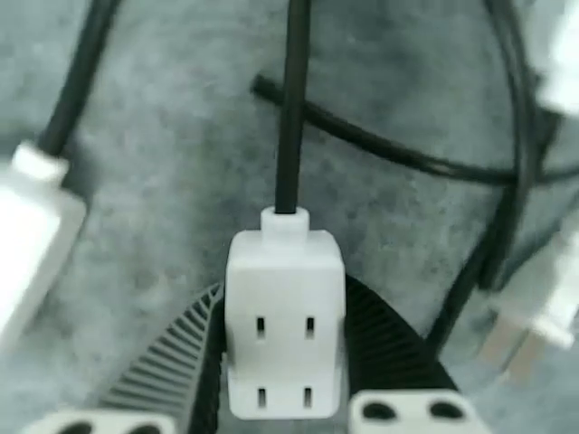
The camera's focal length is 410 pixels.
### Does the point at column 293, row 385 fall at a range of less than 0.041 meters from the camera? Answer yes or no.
no

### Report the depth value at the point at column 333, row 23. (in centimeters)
Roughly 10.2 centimeters from the viewpoint.

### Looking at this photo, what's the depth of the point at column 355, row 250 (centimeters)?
12.0 centimeters or so.

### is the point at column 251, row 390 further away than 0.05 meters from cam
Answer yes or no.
yes

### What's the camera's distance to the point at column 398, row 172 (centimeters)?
Looks like 11.4 centimeters.

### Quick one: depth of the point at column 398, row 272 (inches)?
It's about 4.8 inches away.

